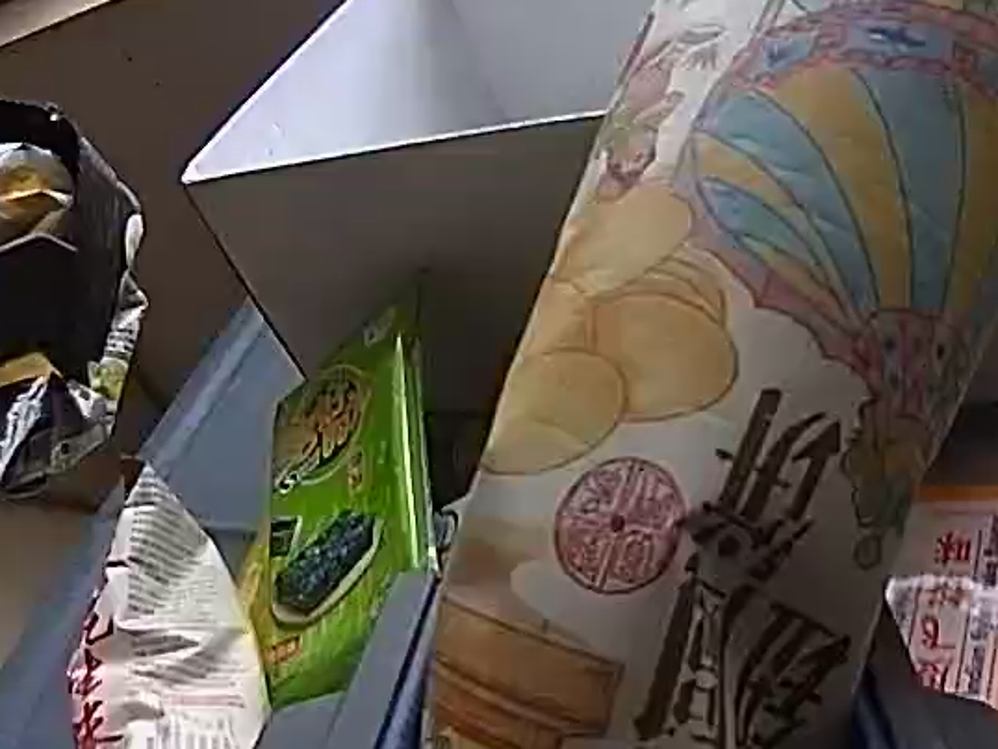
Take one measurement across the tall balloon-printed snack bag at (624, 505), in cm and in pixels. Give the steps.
True size: about 3.6 cm
Endpoints: (478, 463), (888, 582)
Size in pixels = sqrt((888 - 478)^2 + (582 - 463)^2) = 427 px
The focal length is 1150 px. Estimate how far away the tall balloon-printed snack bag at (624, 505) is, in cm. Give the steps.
Distance from the camera = focal length * true size / size in pixels = 1150 * 3.6 / 427 = 9.7 cm
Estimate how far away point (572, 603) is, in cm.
8.6
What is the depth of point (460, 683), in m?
0.087
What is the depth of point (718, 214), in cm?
9.6
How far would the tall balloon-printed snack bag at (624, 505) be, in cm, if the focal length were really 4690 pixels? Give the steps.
Distance from the camera = focal length * true size / size in pixels = 4690 * 3.6 / 427 = 39.5 cm
